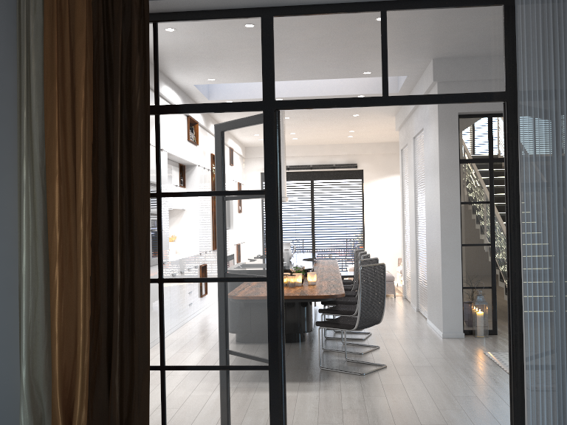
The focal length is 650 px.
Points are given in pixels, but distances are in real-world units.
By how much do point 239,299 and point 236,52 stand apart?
1.47 m

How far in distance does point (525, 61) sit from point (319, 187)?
13.1 m

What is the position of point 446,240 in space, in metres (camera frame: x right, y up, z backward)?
(1.95, -0.33, -7.90)

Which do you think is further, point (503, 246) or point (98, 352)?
point (503, 246)

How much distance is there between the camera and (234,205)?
3876mm

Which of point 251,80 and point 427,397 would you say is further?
point 427,397

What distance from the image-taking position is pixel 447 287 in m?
7.89

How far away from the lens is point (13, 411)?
3726 millimetres

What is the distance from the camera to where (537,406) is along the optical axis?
3.49 meters

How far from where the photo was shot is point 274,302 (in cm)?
384

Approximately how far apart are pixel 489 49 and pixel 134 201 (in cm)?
218

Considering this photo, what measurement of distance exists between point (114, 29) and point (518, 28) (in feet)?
7.17

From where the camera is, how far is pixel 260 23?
3871 mm

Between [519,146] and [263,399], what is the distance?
2033 mm

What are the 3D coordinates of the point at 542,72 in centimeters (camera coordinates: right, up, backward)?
(137, 74, -351)

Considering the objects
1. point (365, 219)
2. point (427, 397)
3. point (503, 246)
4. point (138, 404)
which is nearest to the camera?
point (138, 404)

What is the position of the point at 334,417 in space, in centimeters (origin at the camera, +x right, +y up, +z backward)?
(37, -150, -477)

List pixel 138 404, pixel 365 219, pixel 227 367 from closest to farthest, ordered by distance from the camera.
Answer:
pixel 138 404, pixel 227 367, pixel 365 219

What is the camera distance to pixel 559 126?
137 inches

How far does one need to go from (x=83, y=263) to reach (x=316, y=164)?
42.3 feet

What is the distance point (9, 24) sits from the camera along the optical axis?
148 inches

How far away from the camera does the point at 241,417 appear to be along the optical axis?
3.86 metres

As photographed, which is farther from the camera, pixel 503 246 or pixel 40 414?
pixel 503 246
